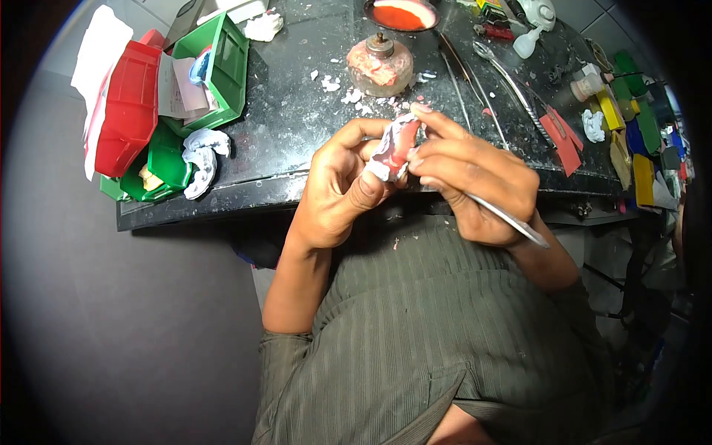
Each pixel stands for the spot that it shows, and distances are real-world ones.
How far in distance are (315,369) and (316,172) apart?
19.6cm

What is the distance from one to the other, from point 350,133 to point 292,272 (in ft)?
0.547

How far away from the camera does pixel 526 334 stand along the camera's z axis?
0.518 feet

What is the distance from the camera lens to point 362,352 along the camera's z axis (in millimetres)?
208

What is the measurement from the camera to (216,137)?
0.242m

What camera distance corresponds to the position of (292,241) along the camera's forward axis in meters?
0.230

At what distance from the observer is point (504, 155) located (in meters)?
0.133

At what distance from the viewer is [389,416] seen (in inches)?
5.93

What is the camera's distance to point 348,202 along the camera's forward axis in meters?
0.168

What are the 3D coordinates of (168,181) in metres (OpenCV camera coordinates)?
(-0.246, -0.071, 0.226)

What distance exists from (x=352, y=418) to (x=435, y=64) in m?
0.419

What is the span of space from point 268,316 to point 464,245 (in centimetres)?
30.1

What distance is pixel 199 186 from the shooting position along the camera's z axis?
25.2cm

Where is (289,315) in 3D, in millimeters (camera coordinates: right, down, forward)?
(-91, 118, 310)

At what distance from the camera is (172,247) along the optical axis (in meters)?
0.533

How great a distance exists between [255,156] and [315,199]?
13.9 cm

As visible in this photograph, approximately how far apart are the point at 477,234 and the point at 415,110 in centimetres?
11.3

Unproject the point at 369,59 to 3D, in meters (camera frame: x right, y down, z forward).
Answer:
(0.018, -0.182, 0.185)
